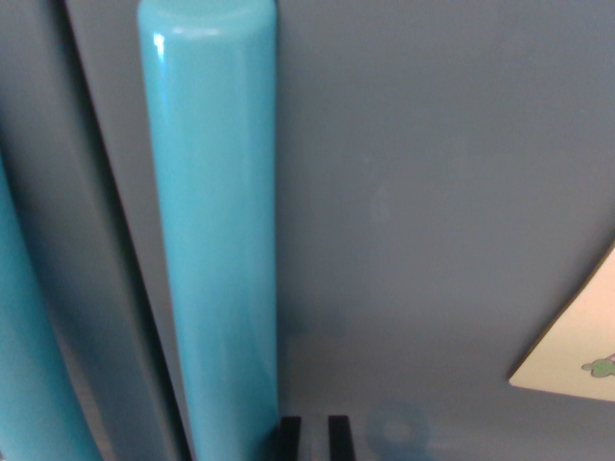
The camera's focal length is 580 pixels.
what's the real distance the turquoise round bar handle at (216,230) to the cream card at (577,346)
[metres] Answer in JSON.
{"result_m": 0.093}
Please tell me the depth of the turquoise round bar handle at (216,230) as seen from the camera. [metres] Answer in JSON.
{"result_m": 0.100}
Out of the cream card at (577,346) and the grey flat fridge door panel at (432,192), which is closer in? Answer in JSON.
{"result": "grey flat fridge door panel"}
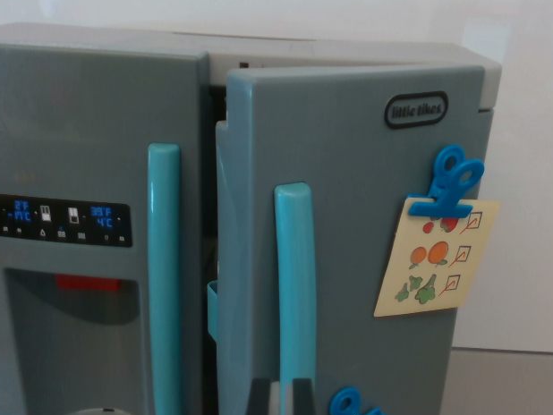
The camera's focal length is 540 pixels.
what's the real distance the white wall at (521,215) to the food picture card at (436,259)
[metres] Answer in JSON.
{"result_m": 0.363}
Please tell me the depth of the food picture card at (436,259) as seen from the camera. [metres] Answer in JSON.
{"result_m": 0.333}
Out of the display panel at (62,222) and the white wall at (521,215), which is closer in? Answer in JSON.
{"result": "display panel"}
